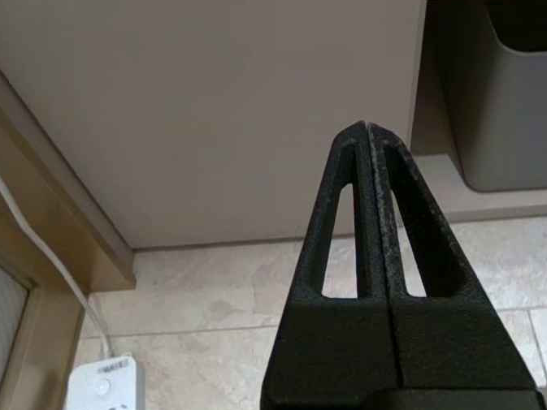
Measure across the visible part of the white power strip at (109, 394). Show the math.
Physical size ≈ 9.8 cm
Edge pixels: (67, 394), (143, 394)
Apparent size = 143 - 67 = 76 px
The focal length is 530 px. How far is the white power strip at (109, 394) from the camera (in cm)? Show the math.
Distance from the camera = focal length * physical size / apparent size = 530 * 9.8 / 76 = 68.3 cm
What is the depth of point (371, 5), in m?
0.477
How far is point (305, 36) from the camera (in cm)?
50.0
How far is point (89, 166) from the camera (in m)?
0.638
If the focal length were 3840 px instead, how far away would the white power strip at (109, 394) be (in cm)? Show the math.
Distance from the camera = focal length * physical size / apparent size = 3840 * 9.8 / 76 = 495.2 cm
